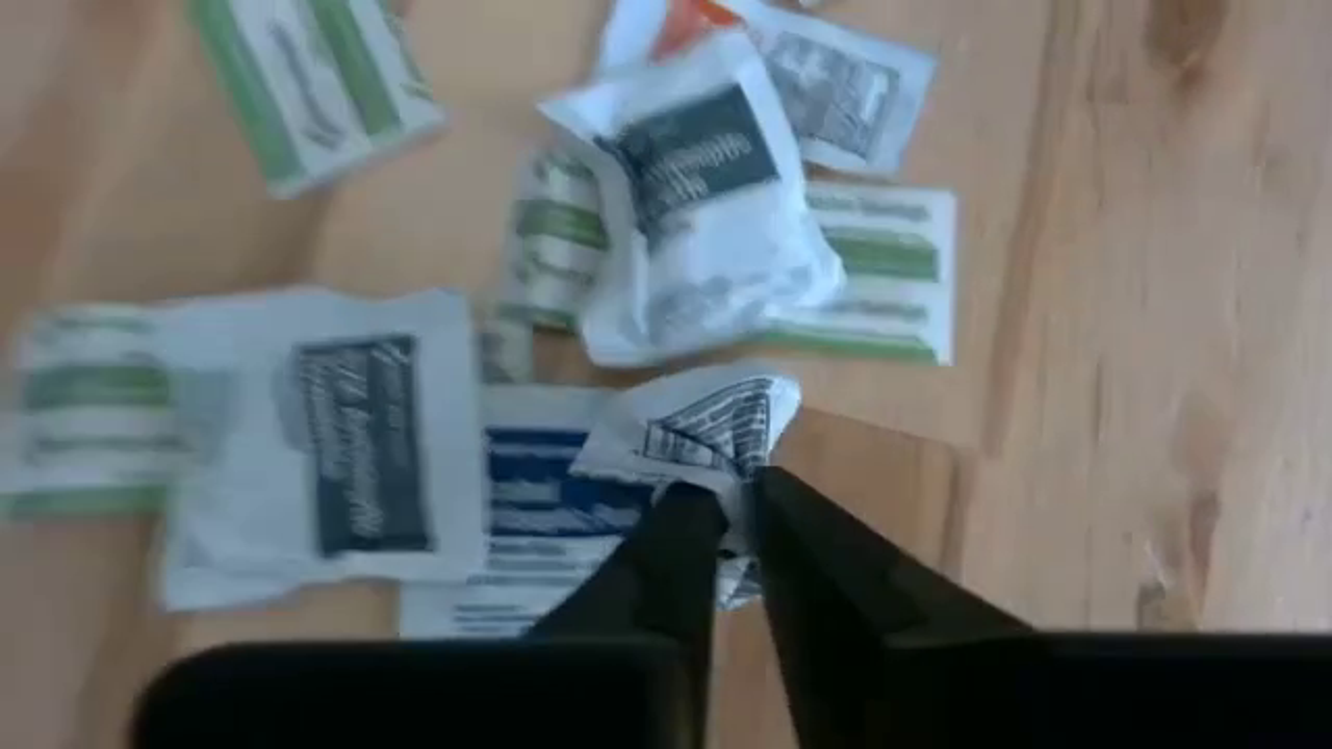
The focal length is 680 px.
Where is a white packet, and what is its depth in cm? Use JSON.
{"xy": [677, 132], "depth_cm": 12.4}
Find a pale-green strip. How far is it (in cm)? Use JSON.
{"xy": [234, 50], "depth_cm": 12.3}
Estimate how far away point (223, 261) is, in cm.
11.8
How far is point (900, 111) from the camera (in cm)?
13.3
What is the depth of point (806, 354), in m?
0.125
